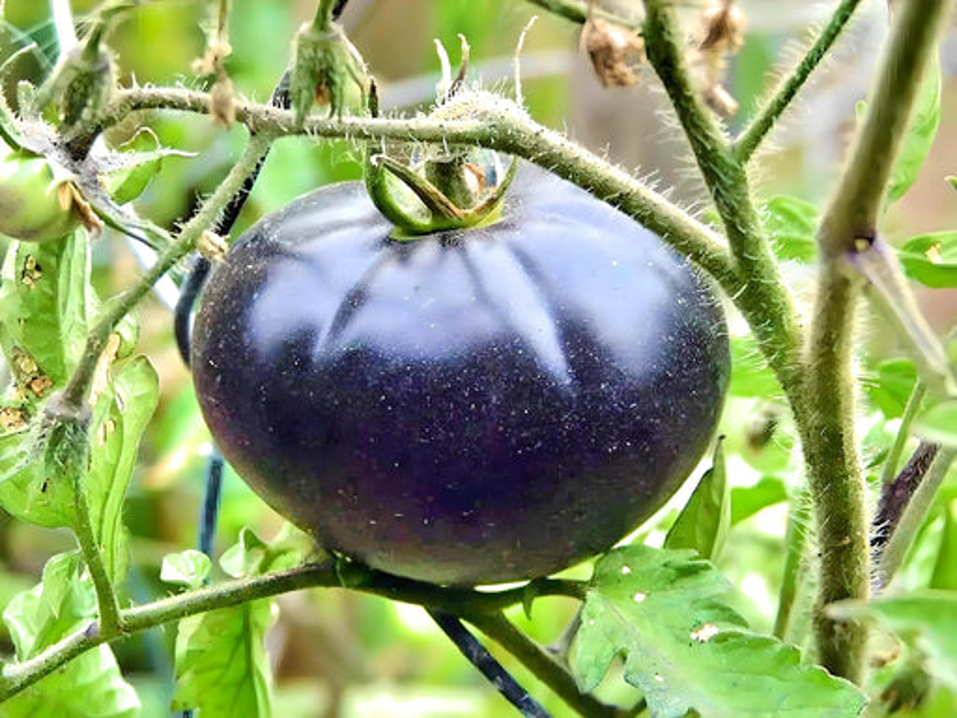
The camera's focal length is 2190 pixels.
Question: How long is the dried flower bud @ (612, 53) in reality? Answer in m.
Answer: 0.011 m.

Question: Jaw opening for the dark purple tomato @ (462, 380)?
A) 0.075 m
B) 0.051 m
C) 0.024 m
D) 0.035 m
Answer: A)

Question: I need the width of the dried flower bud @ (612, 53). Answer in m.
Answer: 0.008 m.

